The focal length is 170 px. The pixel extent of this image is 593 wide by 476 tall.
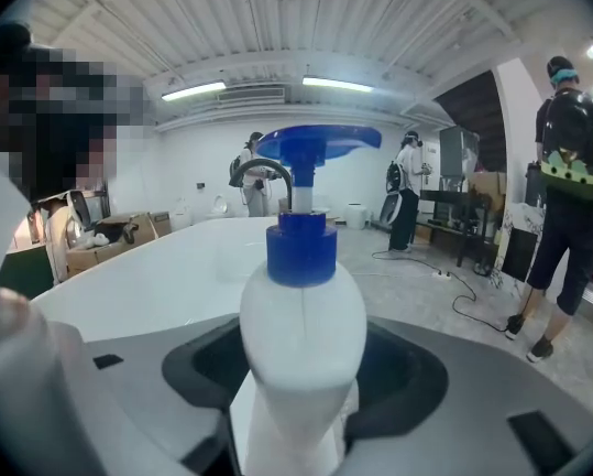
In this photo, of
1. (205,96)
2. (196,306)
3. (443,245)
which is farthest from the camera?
(205,96)

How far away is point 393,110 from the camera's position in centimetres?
287.2

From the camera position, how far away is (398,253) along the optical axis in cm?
199.1

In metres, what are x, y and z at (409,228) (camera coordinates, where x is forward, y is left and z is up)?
(1.974, -1.534, 0.123)

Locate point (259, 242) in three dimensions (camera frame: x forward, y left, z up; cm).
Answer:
(123.7, 28.2, -3.8)

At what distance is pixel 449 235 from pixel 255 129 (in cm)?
415.6

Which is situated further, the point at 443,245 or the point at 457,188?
the point at 443,245

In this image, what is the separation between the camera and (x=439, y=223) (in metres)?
2.010

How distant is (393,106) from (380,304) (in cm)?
412.7

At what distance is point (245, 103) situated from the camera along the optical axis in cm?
261.4

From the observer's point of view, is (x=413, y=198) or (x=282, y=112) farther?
(x=282, y=112)

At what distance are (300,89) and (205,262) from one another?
139.53 inches

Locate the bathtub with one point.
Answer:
(165, 269)

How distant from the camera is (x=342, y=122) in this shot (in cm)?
322.1

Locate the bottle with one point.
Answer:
[303, 333]

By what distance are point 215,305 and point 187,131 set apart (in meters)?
4.149

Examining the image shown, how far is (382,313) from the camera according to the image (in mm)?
986

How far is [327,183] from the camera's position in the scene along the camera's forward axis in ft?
11.768

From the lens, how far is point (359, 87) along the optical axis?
78.64 inches
